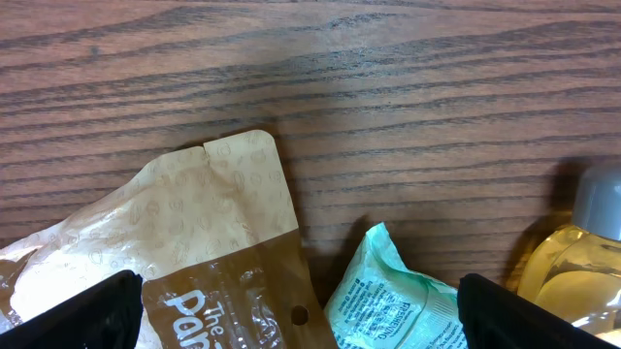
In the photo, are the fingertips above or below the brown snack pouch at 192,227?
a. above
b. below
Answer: b
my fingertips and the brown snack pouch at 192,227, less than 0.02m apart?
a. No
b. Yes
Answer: a
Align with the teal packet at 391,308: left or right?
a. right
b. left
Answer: a
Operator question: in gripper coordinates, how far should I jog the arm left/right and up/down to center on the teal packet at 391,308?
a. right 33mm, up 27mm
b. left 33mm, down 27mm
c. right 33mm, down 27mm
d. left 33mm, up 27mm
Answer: c
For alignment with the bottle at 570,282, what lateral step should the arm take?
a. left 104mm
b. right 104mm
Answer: b
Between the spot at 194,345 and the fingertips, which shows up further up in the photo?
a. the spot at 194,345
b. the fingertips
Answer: b
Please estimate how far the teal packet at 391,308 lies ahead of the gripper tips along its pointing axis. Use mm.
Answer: 17mm
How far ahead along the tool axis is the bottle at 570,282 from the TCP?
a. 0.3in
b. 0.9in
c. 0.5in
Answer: b
